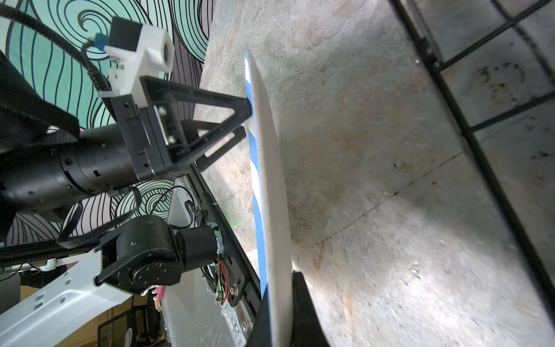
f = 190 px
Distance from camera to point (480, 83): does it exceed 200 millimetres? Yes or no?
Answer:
No
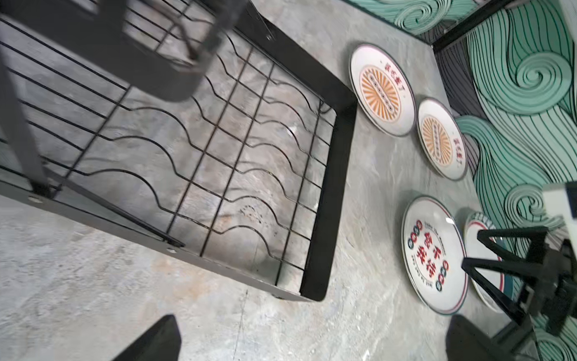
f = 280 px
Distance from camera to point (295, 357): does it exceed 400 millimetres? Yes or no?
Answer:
No
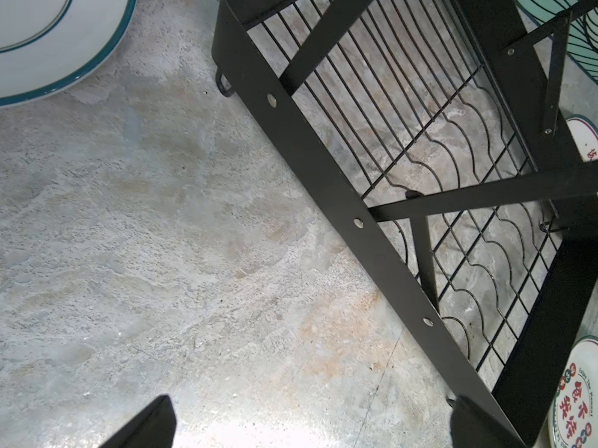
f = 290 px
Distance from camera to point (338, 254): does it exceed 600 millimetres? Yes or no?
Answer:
No
